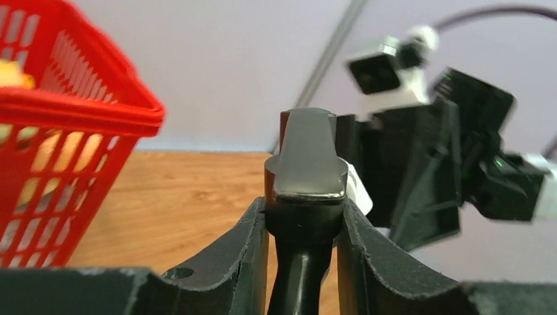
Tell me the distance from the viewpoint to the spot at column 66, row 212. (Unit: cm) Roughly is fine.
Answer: roughly 35 cm
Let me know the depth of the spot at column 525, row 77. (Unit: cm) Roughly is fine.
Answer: roughly 70 cm
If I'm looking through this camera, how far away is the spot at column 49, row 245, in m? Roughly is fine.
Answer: roughly 0.36 m
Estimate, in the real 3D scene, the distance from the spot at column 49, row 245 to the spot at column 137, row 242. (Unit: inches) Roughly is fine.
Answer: roughly 6 in
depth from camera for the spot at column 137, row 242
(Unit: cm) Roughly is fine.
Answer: roughly 51 cm
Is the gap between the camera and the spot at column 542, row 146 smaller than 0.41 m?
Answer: no
